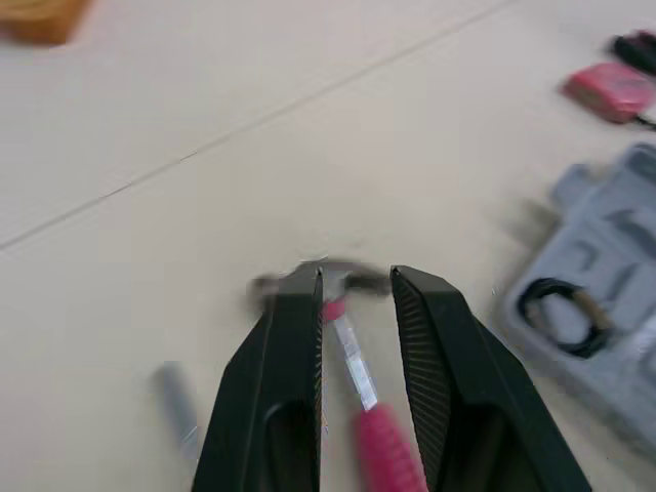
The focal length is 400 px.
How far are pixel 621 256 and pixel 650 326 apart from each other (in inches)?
1.71

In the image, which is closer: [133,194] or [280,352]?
[280,352]

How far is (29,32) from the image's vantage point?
32.4 centimetres

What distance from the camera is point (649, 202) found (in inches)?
10.12

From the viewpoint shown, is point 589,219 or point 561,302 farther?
point 589,219

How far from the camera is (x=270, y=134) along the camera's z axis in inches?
11.06

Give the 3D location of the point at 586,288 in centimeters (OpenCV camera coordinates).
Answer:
(14.1, 2.2, 21.5)

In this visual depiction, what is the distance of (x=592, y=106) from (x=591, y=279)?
18.7 centimetres

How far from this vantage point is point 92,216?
23.3 cm

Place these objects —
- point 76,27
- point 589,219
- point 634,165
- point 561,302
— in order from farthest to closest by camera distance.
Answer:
point 76,27 > point 634,165 > point 589,219 > point 561,302

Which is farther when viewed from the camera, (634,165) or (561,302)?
(634,165)

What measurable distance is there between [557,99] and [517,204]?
0.456 feet

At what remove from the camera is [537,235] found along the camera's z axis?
0.799 feet

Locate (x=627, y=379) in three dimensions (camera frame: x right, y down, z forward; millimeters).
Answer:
(143, 62, 187)

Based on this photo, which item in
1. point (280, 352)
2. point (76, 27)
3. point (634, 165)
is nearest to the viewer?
point (280, 352)

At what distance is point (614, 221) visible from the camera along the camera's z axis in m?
0.240

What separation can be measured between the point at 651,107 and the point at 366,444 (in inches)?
14.05

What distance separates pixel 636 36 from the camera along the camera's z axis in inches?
15.55

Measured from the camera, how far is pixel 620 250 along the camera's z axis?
0.231 m

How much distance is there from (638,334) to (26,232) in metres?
0.334

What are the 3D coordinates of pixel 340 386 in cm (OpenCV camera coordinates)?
(0.7, 6.3, 18.4)

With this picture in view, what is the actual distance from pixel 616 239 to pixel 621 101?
0.497 ft

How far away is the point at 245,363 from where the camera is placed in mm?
67
